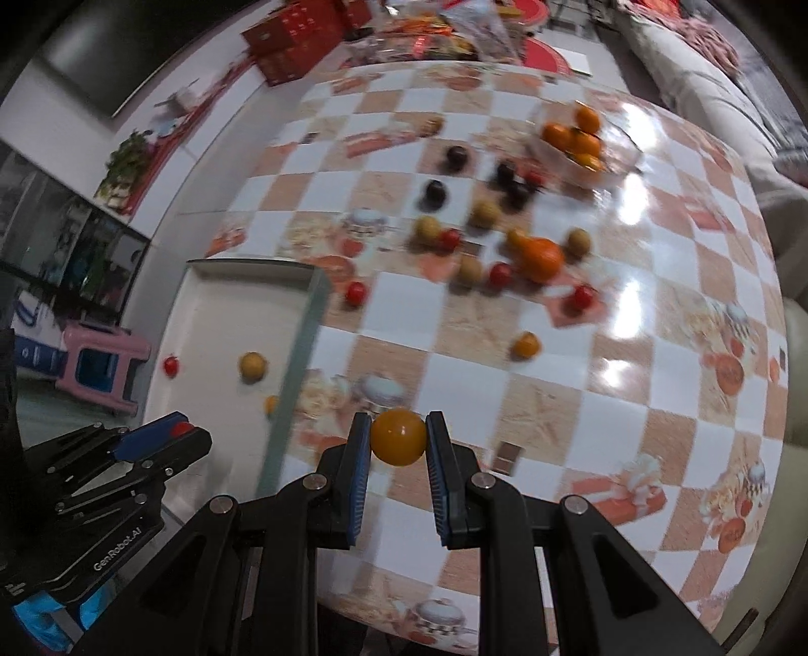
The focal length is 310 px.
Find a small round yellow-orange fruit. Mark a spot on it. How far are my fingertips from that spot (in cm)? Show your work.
Where the fingertips would meet: at (399, 430), depth ≈ 12.9 cm
Small round yellow-orange fruit: at (399, 429), depth ≈ 10.4 cm
Ahead = object depth − fingertip depth = 10.4 − 12.9 = -2.5 cm
Right of the fingertips ≈ 0.0 cm
Down from the fingertips ≈ -0.7 cm
Total distance = √(ahead² + right² + down²) = √((-2.5)² + 0.0² + (-0.7)²) = 2.6 cm
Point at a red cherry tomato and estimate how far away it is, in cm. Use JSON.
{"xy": [357, 292], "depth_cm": 26.8}
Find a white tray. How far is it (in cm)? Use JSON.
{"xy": [231, 308], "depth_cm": 31.6}
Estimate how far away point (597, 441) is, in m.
0.201
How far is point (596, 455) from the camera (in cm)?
19.9
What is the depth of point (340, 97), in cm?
38.2
